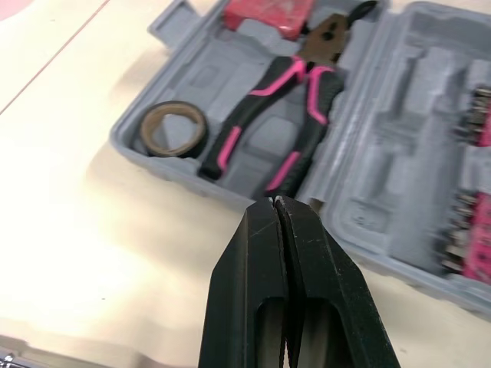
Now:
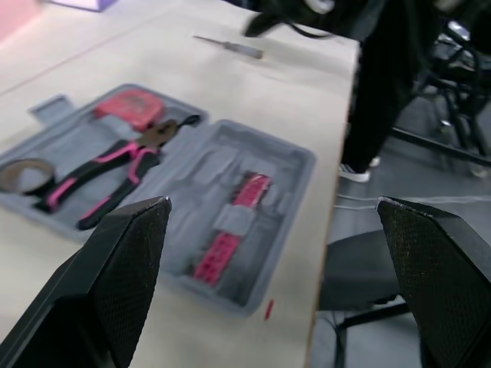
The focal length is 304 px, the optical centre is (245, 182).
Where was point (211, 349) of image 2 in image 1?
out of view
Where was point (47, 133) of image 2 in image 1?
[175, 60]
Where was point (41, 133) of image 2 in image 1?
[172, 62]
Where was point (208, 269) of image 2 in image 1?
[486, 261]
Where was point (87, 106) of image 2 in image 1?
[214, 10]
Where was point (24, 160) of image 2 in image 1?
[161, 105]
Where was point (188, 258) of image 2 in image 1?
[435, 242]
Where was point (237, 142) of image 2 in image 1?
[443, 39]
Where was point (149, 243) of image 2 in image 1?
on the gripper
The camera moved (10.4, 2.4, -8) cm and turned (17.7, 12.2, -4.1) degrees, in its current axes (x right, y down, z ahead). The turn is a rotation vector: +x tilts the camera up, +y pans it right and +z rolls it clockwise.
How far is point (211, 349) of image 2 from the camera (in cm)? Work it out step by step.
Match in image 1: out of view, so can't triangulate
Depth ≈ 19.7 cm
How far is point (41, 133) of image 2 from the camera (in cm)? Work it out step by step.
Match in image 1: (172, 62)
Lens distortion: small
With the camera's turn undone = (172, 62) rotated by (-17.7, -12.2, 4.1) degrees = (112, 150)
Shift in x = 112 − 41 = 71 px
Pixels from centre = 112 − 245 = -133 px
Depth = (focal length × move right − pixels from centre × move ahead) ÷ shift = (304 × 10.4 − (-133) × (-8)) ÷ 71 = (3161.6 − 1064) ÷ 71 = 2097.6 ÷ 71 = 29.5 cm
